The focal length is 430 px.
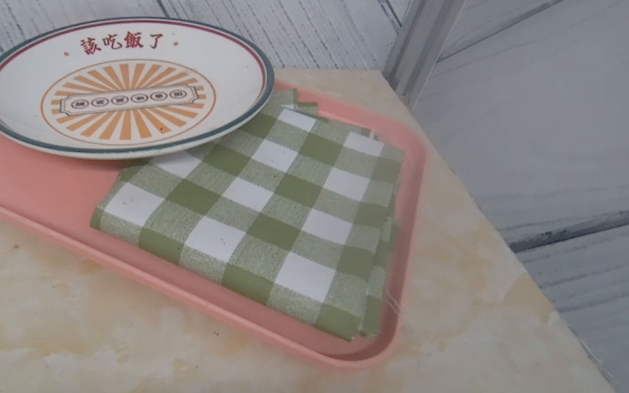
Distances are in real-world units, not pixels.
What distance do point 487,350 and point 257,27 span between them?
1.021ft

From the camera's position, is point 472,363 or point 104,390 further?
point 472,363

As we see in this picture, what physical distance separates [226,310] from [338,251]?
6.9cm

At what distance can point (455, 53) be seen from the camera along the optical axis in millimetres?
458

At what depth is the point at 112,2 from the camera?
0.355 m

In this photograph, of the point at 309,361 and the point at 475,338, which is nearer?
the point at 309,361

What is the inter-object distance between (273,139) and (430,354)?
0.156 metres

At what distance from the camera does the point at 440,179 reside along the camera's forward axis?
350 mm

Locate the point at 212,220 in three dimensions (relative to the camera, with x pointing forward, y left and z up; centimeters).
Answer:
(22.7, 5.5, -1.3)

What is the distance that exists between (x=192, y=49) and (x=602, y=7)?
0.900 feet

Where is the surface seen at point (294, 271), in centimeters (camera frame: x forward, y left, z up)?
(21.7, 1.1, -3.5)

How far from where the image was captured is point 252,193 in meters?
0.255

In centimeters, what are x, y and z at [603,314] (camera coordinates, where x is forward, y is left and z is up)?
(33.7, -18.1, -7.6)

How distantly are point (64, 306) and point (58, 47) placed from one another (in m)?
0.225

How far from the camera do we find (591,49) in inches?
14.27

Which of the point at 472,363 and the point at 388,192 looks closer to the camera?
the point at 472,363

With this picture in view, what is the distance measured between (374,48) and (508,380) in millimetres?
324

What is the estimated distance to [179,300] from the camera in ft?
0.650

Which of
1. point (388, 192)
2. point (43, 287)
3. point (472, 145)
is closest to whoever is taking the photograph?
point (43, 287)

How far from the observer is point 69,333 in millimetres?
176

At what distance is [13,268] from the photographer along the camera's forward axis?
7.48 inches

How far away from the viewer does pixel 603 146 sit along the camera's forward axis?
0.351 meters

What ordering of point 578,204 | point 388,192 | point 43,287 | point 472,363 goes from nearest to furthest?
point 43,287 → point 472,363 → point 388,192 → point 578,204
